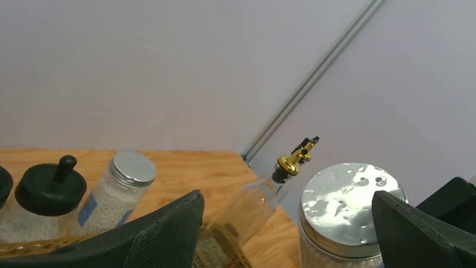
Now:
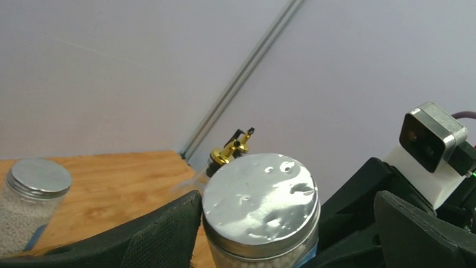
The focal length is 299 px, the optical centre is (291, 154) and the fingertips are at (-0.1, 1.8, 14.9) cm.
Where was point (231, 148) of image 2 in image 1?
[298, 156]
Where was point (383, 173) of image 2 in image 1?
[469, 194]
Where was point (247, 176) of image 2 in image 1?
[341, 182]
